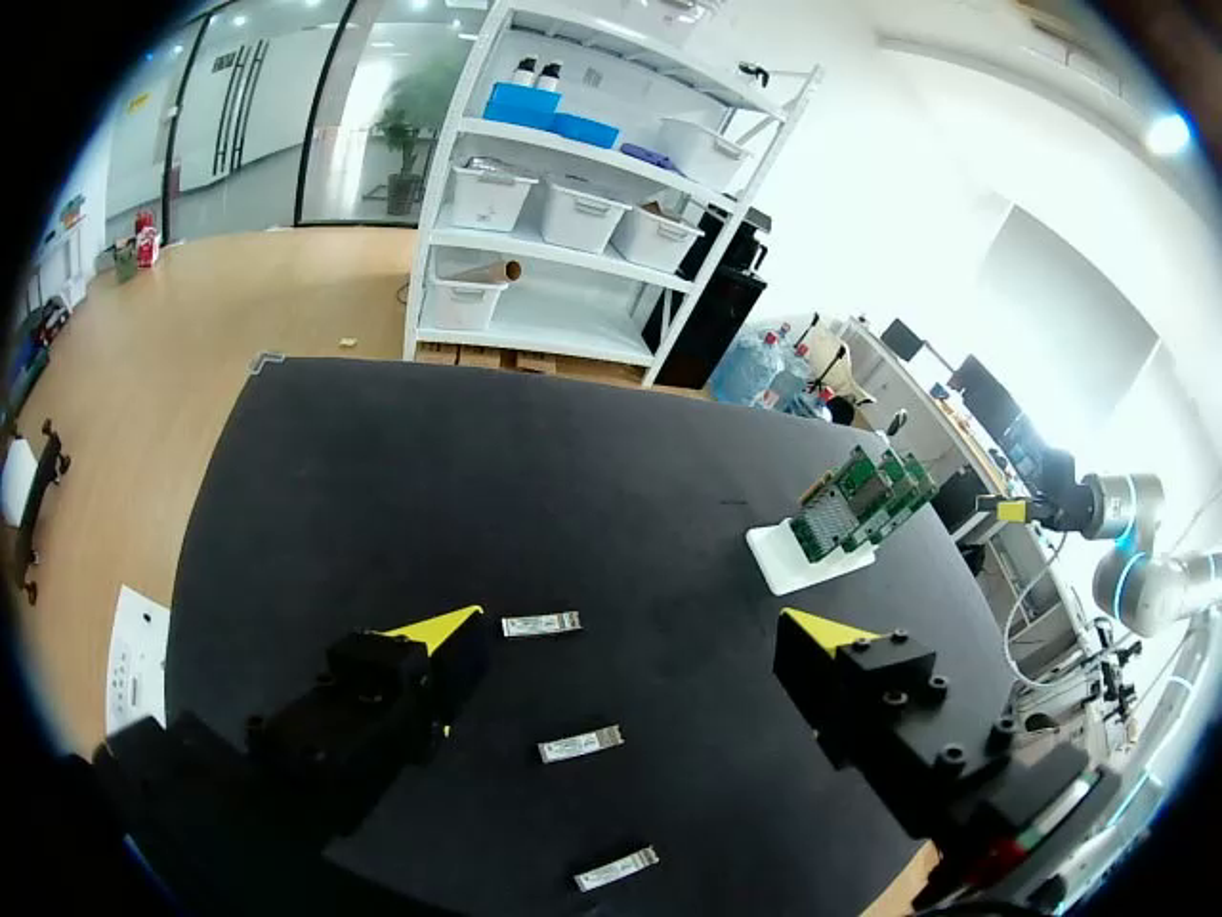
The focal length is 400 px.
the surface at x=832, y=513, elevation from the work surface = 3.4 inches
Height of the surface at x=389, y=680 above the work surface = 7.5 inches
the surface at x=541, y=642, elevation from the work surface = 0.0 inches
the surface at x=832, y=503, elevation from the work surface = 3.7 inches
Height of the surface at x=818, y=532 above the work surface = 2.4 inches
